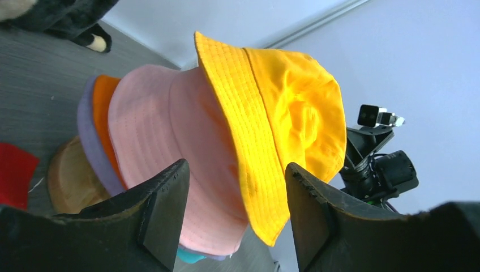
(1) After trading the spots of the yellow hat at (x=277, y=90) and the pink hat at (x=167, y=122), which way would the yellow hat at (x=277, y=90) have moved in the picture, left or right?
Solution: Left
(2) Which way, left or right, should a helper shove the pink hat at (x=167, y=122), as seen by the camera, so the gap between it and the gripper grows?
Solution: Left
